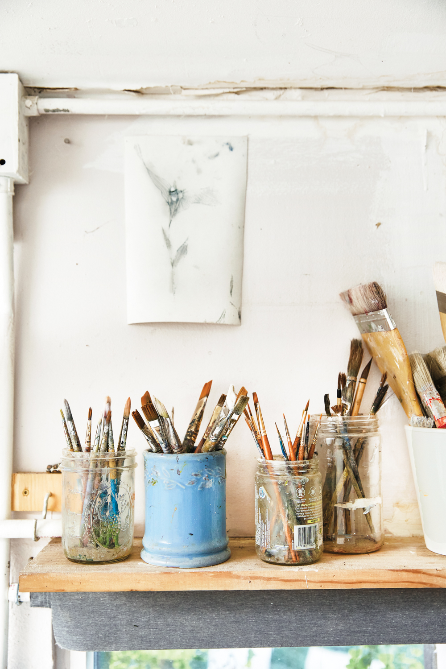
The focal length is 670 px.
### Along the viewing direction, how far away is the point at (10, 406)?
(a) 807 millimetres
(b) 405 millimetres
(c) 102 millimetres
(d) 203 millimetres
a

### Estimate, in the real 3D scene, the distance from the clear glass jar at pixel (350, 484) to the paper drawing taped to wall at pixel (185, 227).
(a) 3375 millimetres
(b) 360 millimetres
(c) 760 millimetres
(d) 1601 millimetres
b

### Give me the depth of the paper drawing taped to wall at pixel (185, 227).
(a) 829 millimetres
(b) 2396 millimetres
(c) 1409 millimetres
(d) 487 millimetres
a

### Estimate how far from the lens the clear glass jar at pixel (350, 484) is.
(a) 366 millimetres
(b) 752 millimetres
b

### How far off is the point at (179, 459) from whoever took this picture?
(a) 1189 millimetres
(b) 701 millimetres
b

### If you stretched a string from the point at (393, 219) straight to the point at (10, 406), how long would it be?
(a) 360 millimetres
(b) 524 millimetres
b

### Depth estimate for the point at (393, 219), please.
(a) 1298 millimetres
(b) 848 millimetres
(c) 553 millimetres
b

